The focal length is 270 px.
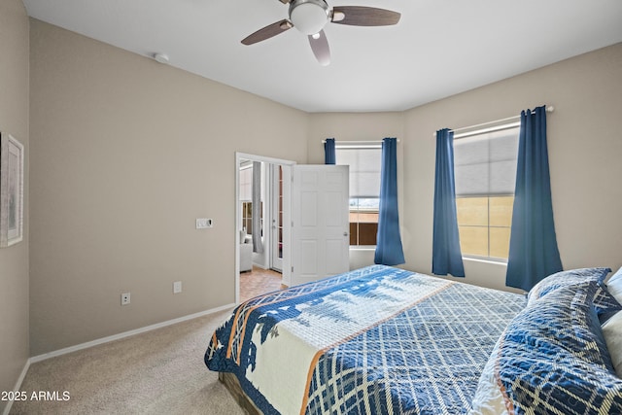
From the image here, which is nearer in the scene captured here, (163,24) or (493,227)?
(163,24)

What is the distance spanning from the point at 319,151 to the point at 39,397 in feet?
12.7

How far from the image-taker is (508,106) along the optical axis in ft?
10.4

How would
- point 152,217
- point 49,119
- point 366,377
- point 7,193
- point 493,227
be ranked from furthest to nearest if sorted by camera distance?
point 493,227
point 152,217
point 49,119
point 7,193
point 366,377

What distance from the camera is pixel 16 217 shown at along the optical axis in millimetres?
1787

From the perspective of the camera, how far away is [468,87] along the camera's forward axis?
3.42 m

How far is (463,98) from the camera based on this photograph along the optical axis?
355 centimetres

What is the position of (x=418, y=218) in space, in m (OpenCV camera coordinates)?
(1.62, 0.16, 4.00)

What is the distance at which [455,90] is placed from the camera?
3496mm

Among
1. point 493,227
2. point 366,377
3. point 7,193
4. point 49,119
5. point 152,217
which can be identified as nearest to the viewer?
point 366,377

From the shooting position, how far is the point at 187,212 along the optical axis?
304 cm

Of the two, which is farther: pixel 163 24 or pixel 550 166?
pixel 550 166

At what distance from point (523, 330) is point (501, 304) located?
107 cm

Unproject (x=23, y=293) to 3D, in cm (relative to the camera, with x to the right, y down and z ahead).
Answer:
(-220, 66, 203)

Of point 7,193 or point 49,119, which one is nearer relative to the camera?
point 7,193

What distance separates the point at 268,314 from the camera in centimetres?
160

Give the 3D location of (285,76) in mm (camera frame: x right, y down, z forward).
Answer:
(-307, -1565, 3162)

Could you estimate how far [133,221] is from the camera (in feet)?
8.77

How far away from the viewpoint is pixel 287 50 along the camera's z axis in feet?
8.63

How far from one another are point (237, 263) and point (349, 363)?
262 centimetres

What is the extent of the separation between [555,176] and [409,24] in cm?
224

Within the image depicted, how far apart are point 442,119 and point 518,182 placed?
1.31 metres

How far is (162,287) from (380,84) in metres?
3.48
